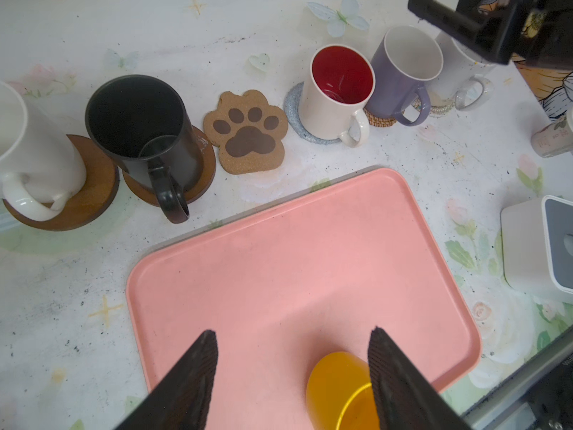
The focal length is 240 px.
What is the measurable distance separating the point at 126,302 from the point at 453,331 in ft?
1.31

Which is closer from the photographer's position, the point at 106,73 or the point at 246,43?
the point at 106,73

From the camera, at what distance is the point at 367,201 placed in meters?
0.34

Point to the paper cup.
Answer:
(572, 130)

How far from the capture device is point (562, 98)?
477mm

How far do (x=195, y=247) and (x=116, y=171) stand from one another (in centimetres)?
12.9

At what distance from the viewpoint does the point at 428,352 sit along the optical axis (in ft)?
0.99

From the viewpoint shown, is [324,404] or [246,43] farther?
[246,43]

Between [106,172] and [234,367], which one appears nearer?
[234,367]

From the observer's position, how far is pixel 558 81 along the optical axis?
473 millimetres

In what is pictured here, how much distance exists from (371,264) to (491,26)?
254 millimetres

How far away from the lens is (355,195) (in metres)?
0.34

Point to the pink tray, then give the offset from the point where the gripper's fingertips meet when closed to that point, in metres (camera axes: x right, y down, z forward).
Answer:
(294,242), offset (0.007, -0.015, 0.216)

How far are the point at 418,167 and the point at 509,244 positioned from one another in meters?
0.17

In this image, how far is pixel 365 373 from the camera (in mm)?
216

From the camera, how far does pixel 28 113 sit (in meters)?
0.19

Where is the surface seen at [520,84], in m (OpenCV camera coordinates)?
(0.472, -0.246, 0.459)

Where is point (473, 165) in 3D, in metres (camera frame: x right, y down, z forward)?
(0.313, -0.078, 0.390)

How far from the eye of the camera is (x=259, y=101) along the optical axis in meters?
0.35
